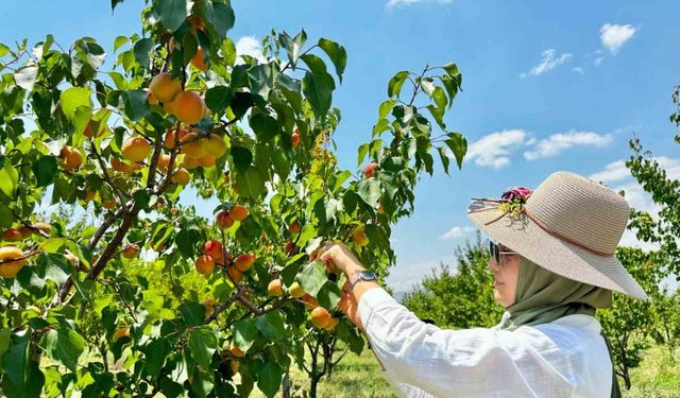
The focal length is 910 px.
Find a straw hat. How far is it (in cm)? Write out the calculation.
Position in the image: (563, 230)
Opposite edges: (480, 199), (646, 294)
Size in the image = √((646 − 480)² + (294 − 199)²) = 191 px
Real size ≈ 38.2 cm
Distance = focal length × real size ÷ size in the image = 910 × 38.2 ÷ 191 = 182.0 cm
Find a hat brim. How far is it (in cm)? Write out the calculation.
Position in the image: (553, 249)
Opposite edges: (468, 209), (646, 296)
Size in the image = √((646 − 468)² + (296 − 209)²) = 198 px
Real size ≈ 39.1 cm
Distance = focal length × real size ÷ size in the image = 910 × 39.1 ÷ 198 = 179.7 cm
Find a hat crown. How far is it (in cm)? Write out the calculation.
Position in the image: (580, 210)
Opposite edges: (534, 190), (624, 230)
Size in the image = √((624 − 534)² + (230 − 190)²) = 98 px
Real size ≈ 19.6 cm
Distance = focal length × real size ÷ size in the image = 910 × 19.6 ÷ 98 = 182.0 cm
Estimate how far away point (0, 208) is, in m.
1.985
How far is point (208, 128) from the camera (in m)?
1.927
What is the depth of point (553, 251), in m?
1.781
